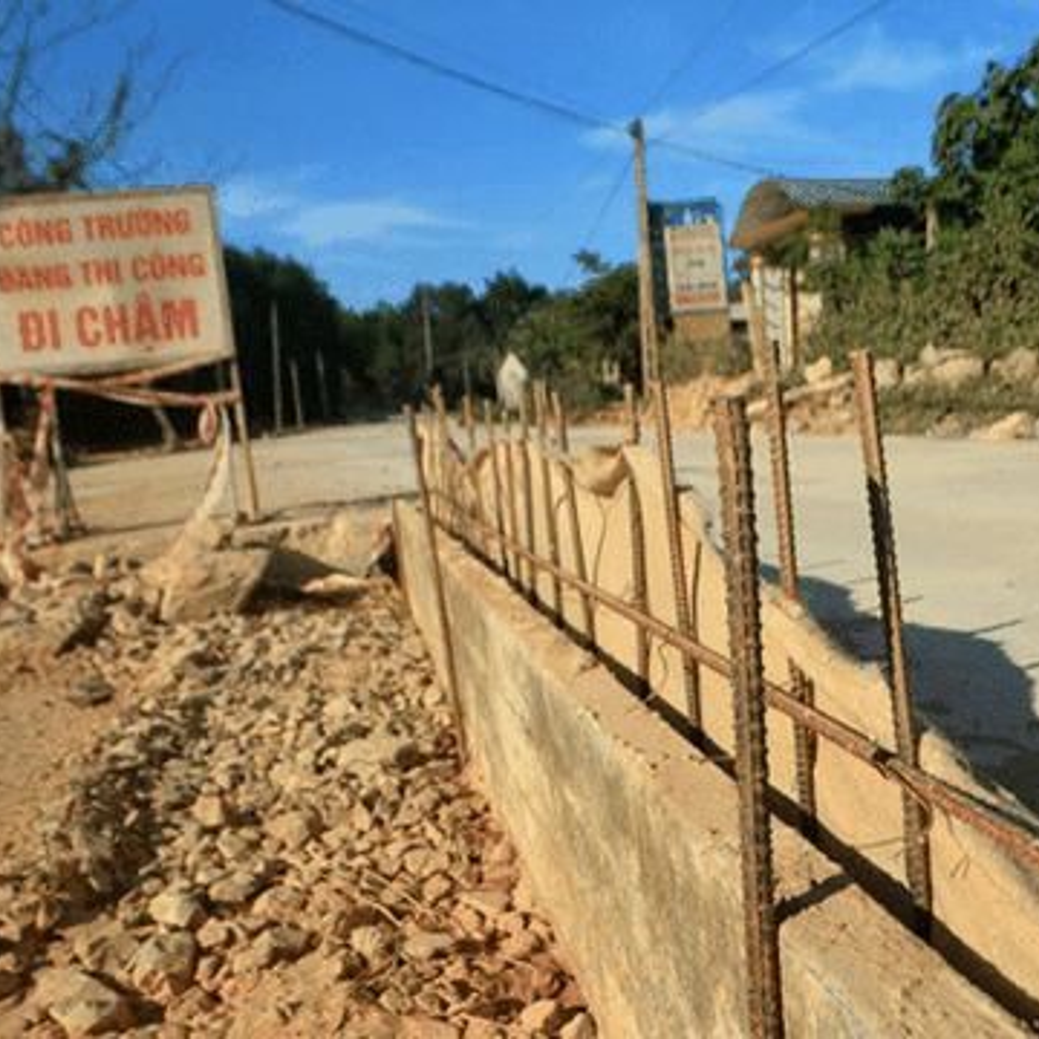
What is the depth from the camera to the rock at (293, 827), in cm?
406.2
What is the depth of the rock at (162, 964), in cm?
313.5
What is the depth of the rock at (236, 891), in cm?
359.2
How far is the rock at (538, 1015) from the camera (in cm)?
263.9
